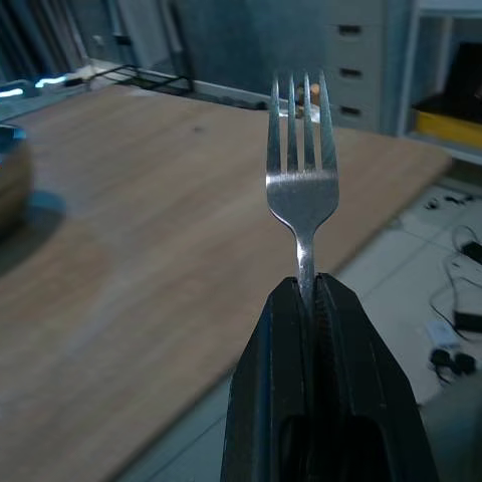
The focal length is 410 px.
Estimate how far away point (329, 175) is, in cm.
12.5
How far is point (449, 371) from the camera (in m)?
0.983
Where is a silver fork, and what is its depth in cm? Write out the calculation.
Location: (302, 196)
Opposite edges: (268, 199), (337, 193)
Size in the image = sqrt((337 - 268)^2 + (199 - 193)^2) = 69 px
Actual size ≈ 2.1 cm
Depth = focal length * actual size / size in the image = 410 * 2.1 / 69 = 12.5 cm
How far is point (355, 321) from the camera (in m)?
0.081
